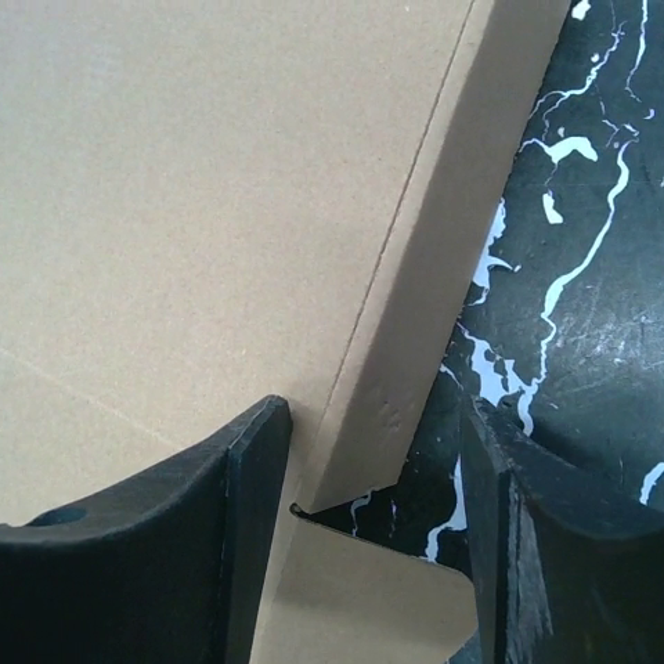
Query: Straight-line distance, gripper fingertips to the cardboard at pixel (x=154, y=231)?
Result: ~3.3 inches
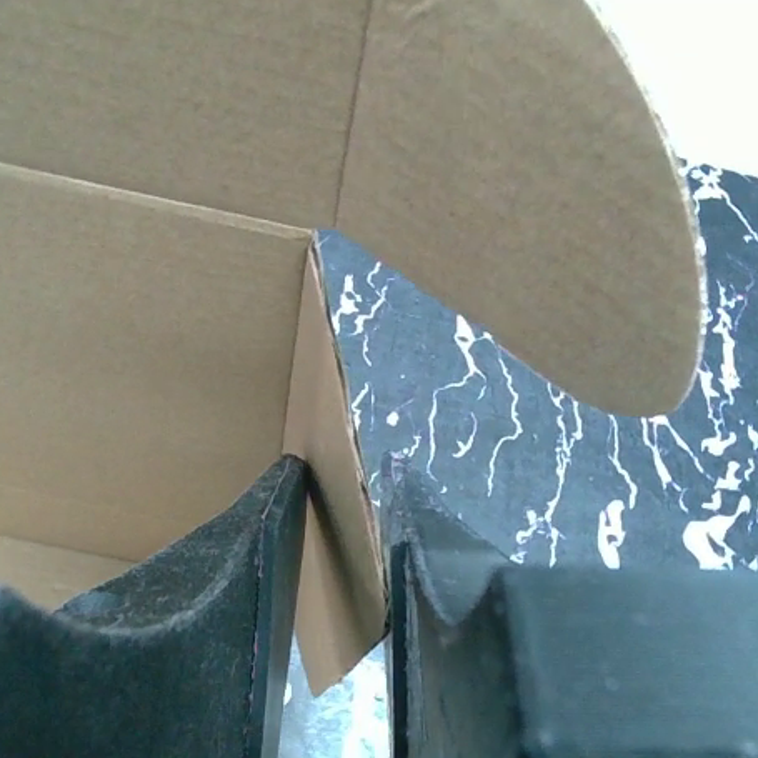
Query: Straight-line distance, gripper fingertips to the cardboard at pixel (x=14, y=172)?
Result: ~3.3 inches
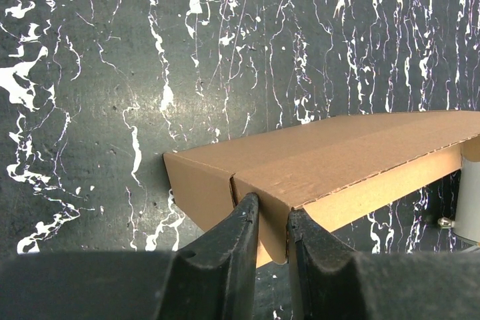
Query: Straight-line distance, gripper fingertips to the cardboard at pixel (x=335, y=166)?
Result: ~1.7 inches
